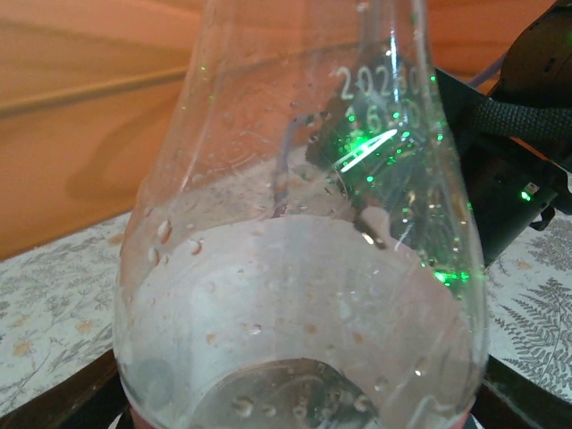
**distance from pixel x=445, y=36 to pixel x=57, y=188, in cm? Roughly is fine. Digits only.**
77

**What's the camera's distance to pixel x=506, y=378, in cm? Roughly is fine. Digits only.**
7

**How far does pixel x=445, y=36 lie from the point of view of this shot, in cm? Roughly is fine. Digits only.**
70

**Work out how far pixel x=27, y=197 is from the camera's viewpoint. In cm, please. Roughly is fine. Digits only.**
50

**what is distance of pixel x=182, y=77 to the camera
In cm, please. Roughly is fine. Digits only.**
59

